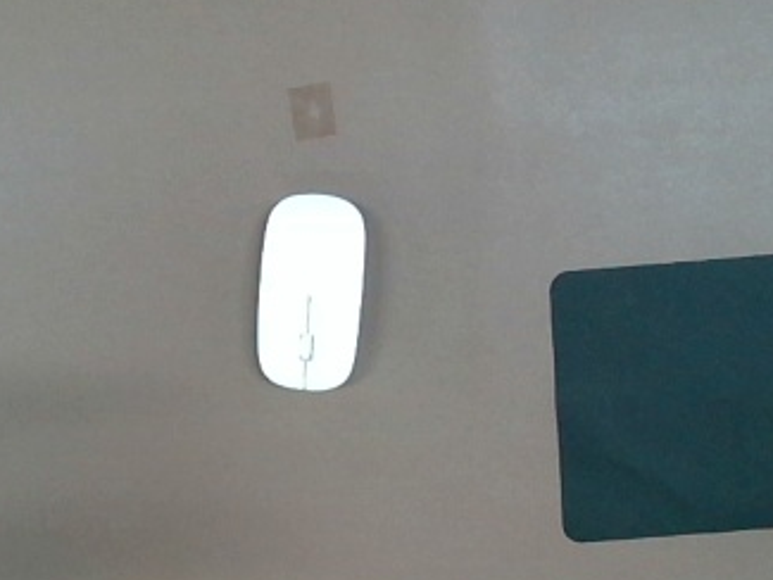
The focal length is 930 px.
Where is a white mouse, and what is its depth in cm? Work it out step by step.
Location: (312, 238)
Edge pixels: (305, 388), (316, 196)
Span in pixels = sqrt((316 - 305)^2 + (388 - 196)^2) = 192 px
Real span ≈ 11.0 cm
Distance = focal length * real span / span in pixels = 930 * 11.0 / 192 = 53.3 cm
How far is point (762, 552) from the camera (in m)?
0.550
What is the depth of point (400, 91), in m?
0.524
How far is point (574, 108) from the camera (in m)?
0.521
